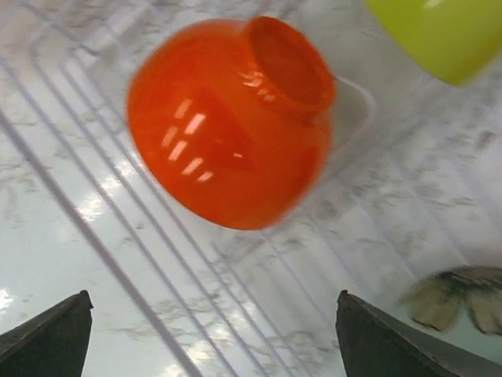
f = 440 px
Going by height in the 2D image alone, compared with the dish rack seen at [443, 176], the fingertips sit lower.
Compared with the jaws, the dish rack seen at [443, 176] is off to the right.
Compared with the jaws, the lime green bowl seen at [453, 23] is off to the right.
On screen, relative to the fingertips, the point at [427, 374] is lower.
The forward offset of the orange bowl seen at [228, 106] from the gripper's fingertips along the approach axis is 9 centimeters.
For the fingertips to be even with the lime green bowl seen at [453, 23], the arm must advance 10 centimeters.
